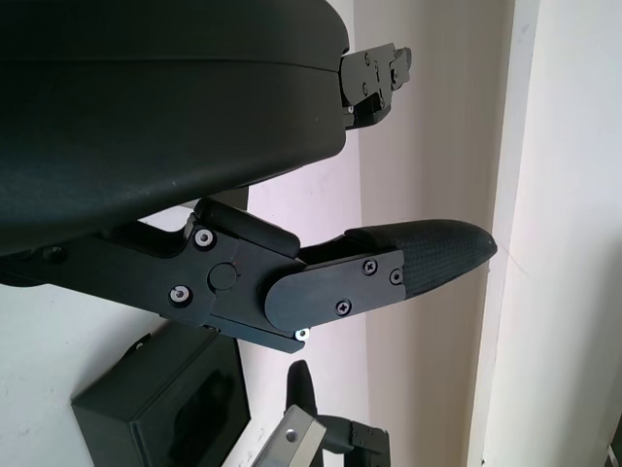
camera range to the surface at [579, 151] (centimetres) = 38.0
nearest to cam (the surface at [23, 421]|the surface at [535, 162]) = surface at [23, 421]
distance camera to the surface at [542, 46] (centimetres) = 35.5
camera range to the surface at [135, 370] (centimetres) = 17.2
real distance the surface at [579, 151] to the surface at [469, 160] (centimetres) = 10.3
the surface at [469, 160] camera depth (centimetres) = 41.3
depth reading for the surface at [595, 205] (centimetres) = 39.5
